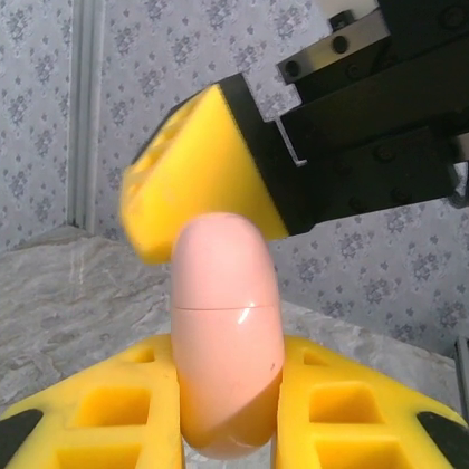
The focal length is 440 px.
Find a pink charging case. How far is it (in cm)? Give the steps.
Pixel: (227, 313)
Edge pixels: (171, 340), (282, 329)
Apparent size = √((282 − 171)² + (340 − 329)²) = 112 px
Actual size ≈ 1.9 cm
Depth = focal length × actual size ÷ apparent size = 440 × 1.9 ÷ 112 = 7.5 cm
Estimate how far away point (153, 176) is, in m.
0.118
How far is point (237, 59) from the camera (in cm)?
71.3
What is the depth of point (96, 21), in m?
0.780
